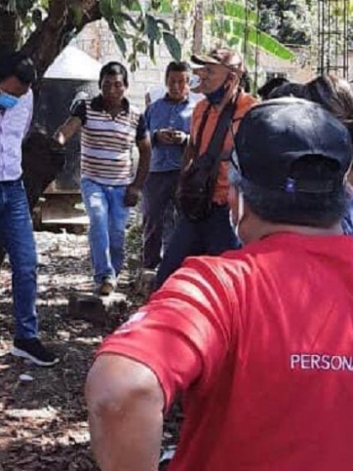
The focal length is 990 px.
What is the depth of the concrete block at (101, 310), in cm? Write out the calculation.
Edges: (67, 307), (128, 310)
Actual size ≈ 40.9 cm
Apparent size = √((128 - 67)² + (310 - 307)²) = 61 px
Distance = focal length × actual size / apparent size = 990 × 40.9 / 61 = 663.8 cm
